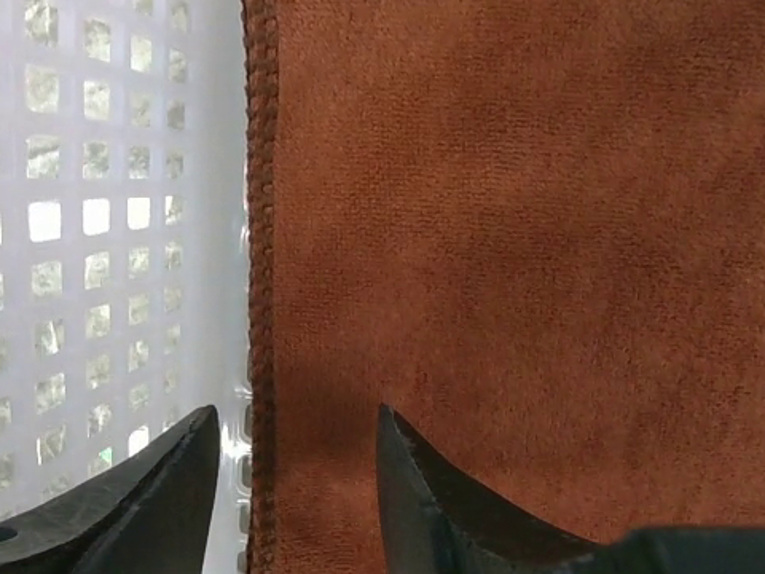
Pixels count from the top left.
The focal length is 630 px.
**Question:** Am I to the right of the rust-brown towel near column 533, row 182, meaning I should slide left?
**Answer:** no

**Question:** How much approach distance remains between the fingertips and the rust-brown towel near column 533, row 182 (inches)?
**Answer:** 1.0 in

